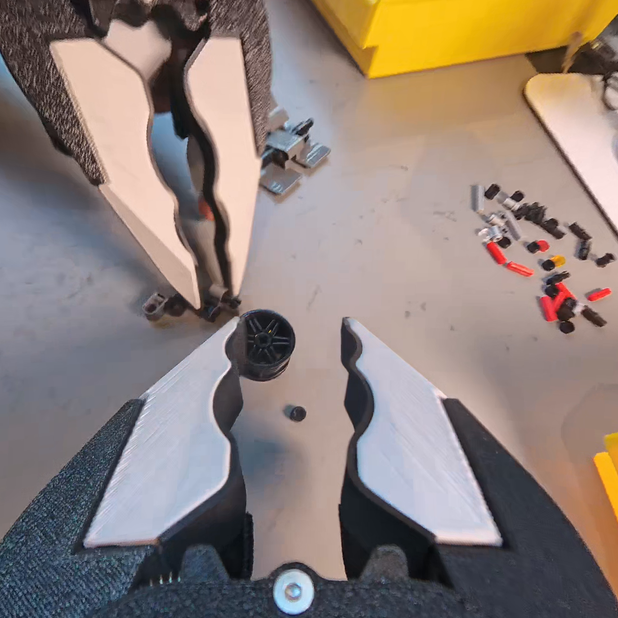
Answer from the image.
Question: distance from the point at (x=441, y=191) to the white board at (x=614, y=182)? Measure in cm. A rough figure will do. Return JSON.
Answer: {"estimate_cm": 14}

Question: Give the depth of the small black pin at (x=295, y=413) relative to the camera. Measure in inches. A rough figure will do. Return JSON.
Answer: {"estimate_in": 7}

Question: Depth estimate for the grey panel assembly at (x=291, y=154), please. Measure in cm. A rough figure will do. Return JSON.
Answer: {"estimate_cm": 24}

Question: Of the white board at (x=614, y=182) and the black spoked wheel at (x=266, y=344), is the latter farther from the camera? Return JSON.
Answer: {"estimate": false}

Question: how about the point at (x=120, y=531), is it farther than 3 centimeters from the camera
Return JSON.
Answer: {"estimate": true}

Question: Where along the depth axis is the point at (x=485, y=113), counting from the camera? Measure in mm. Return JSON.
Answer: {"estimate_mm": 320}

